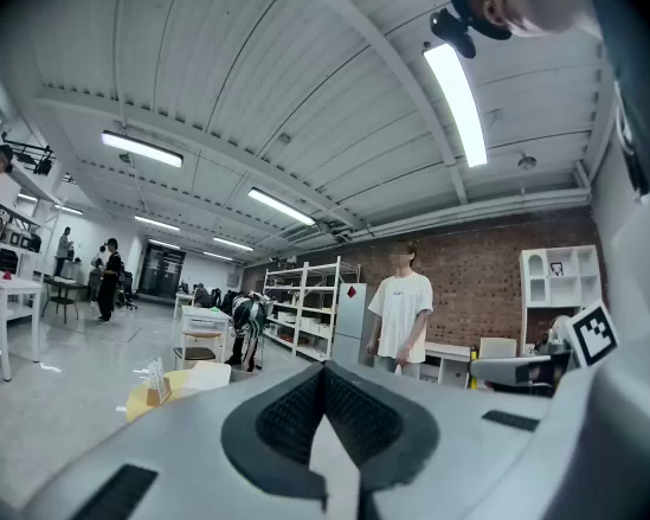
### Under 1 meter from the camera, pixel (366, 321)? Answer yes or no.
no

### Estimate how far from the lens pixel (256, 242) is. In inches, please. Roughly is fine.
Close to 216 inches.

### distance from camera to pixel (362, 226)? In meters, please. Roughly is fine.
Somewhere near 3.69 meters.

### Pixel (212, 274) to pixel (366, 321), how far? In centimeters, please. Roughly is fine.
My estimate is 481 centimeters.

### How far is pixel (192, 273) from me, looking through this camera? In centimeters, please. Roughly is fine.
Its depth is about 462 centimeters.

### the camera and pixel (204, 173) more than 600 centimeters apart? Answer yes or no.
no

